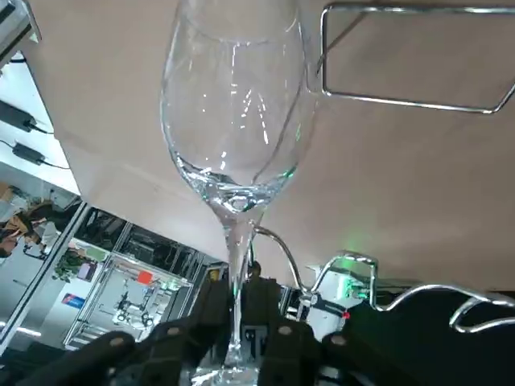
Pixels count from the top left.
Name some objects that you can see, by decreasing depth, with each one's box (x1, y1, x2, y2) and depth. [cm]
1. black power adapter: [12, 142, 46, 166]; 105.7 cm
2. black power adapter: [0, 101, 36, 133]; 79.1 cm

